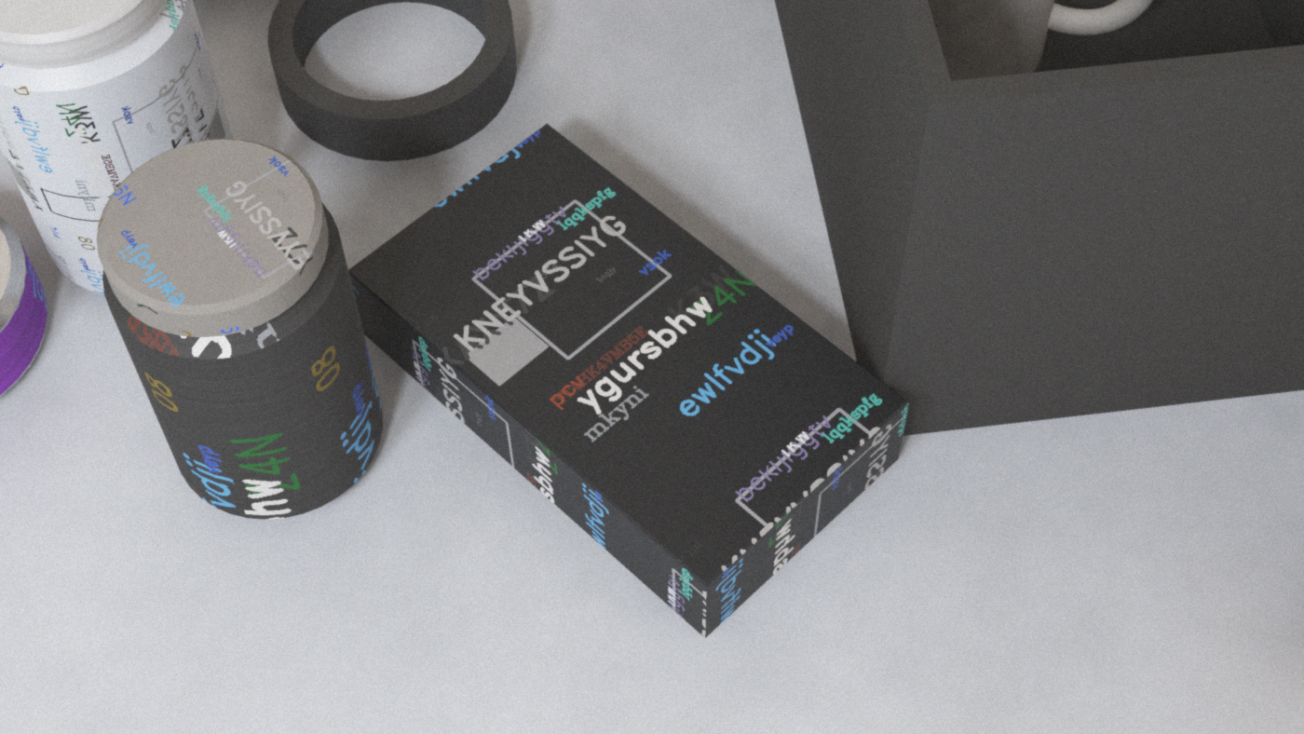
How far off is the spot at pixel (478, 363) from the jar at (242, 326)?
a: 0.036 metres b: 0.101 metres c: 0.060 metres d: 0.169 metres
b
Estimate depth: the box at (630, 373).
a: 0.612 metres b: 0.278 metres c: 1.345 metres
a
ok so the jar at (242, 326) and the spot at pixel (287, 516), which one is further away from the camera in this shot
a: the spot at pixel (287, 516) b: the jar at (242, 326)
a
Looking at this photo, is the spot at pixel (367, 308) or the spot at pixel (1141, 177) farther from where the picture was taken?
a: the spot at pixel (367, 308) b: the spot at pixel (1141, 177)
a
